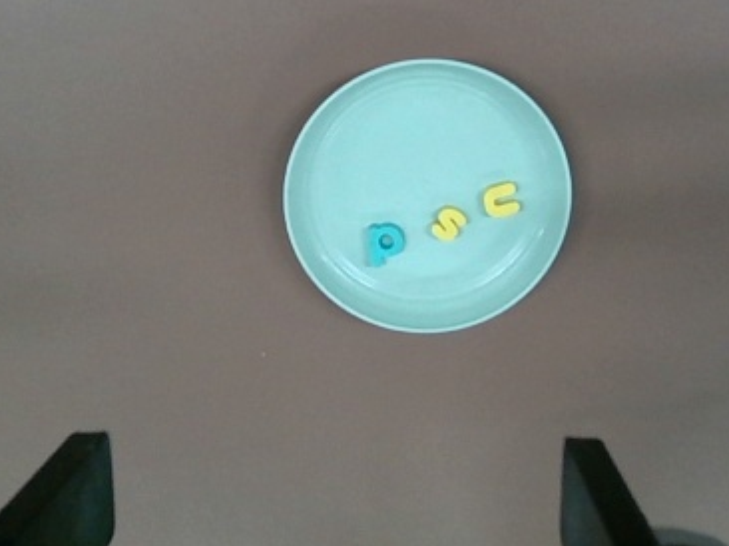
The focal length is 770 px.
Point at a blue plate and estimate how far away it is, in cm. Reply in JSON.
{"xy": [415, 140], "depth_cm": 54.2}
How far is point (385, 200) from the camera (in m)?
0.554
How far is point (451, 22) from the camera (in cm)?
52.3
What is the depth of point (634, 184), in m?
0.555
